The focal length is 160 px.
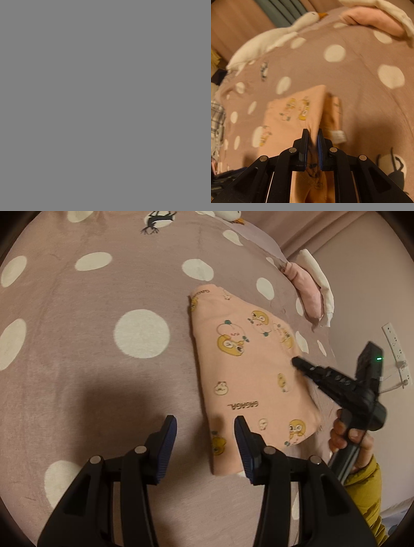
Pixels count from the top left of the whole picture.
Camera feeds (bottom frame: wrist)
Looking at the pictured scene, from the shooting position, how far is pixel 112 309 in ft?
0.498

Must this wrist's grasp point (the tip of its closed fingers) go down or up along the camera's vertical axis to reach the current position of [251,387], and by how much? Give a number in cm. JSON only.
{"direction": "up", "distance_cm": 2.8}

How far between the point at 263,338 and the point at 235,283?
0.568ft

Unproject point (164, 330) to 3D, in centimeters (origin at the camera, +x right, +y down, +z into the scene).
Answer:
(-5.1, -6.0, 18.0)

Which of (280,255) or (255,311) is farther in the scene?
(280,255)

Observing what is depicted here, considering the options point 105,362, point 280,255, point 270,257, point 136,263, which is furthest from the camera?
point 280,255

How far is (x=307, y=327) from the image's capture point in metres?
0.450

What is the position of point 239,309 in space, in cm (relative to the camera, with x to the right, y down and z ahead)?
(4.7, -10.4, 21.2)

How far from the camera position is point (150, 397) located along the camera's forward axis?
14.4 cm

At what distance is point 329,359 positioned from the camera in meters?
0.490

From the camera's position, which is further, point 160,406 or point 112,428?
point 160,406

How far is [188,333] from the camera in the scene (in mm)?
196

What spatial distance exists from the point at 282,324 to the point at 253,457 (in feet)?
0.833

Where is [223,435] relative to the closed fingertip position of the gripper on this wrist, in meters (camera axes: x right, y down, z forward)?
(0.016, 0.017, 0.016)

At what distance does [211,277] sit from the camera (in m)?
0.265

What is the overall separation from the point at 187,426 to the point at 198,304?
149 mm

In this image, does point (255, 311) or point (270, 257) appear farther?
point (270, 257)

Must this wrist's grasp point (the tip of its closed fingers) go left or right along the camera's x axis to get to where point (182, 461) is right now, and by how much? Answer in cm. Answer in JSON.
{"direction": "left", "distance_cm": 2.3}

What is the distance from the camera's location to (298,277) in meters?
0.364

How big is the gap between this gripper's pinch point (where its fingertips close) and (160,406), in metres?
0.048

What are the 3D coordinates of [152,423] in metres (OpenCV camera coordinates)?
(-0.049, 0.039, 0.136)

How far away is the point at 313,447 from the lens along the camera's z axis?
0.804 feet

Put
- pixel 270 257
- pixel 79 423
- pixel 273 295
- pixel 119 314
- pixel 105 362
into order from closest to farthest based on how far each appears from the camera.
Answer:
pixel 79 423 < pixel 105 362 < pixel 119 314 < pixel 273 295 < pixel 270 257

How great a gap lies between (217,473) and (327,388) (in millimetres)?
222

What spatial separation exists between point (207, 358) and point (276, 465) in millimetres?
130

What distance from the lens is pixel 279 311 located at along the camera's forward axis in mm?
360

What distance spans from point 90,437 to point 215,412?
120 millimetres
